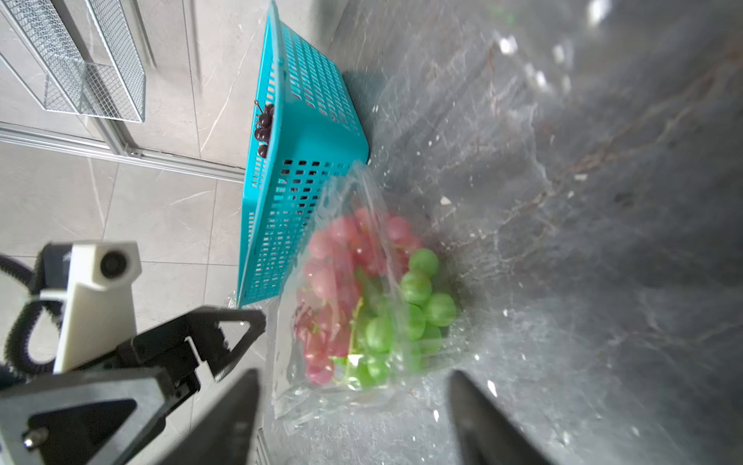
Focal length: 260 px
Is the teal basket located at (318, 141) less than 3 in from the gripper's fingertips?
No
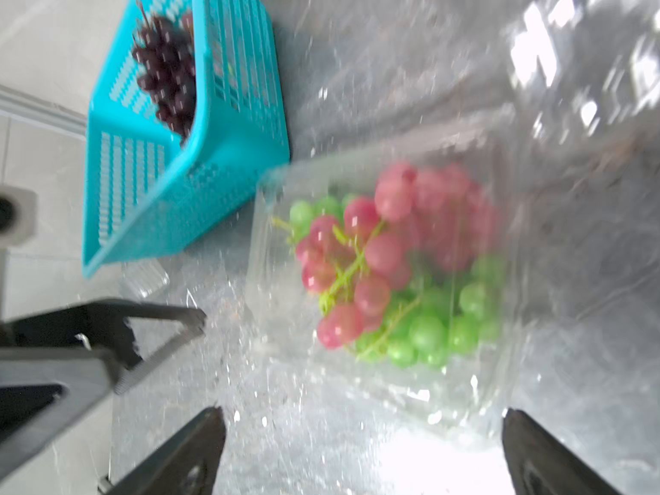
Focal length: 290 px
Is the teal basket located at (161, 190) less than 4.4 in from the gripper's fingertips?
No
